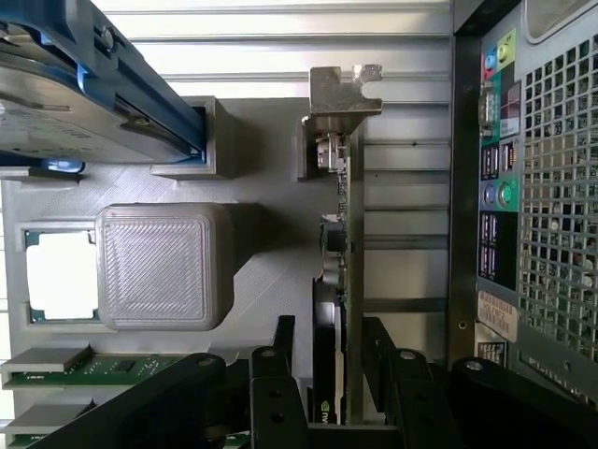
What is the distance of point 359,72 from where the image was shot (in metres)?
0.095

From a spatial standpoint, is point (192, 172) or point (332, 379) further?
point (192, 172)

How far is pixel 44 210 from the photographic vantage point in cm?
22.0

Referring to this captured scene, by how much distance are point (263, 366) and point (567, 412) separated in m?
0.072

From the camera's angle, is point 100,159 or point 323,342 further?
point 100,159

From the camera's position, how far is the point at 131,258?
0.079 m

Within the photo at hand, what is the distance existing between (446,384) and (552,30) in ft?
0.478

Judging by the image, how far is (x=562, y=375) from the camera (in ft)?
0.464

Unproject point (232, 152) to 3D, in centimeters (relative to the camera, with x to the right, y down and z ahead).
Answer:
(-3.7, -4.3, 20.8)

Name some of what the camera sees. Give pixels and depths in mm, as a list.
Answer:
- grey parts holder [261,272]: 222 mm

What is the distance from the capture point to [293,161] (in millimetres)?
218

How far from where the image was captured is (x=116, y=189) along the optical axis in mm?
220

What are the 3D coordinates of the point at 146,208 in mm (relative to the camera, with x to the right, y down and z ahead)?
(-33, -5, 80)

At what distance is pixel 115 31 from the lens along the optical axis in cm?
9.5

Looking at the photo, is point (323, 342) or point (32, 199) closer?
point (323, 342)

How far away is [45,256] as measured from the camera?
208 millimetres

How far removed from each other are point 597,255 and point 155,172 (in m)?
0.186

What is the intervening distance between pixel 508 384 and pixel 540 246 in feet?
0.282
